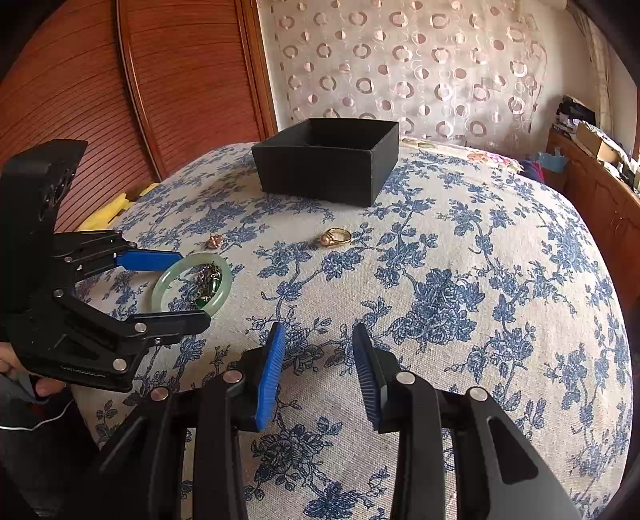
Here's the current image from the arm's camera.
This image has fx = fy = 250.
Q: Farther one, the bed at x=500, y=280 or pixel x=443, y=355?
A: the bed at x=500, y=280
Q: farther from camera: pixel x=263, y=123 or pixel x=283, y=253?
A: pixel x=263, y=123
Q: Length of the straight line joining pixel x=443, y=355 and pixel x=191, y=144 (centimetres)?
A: 115.1cm
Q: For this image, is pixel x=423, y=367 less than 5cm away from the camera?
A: no
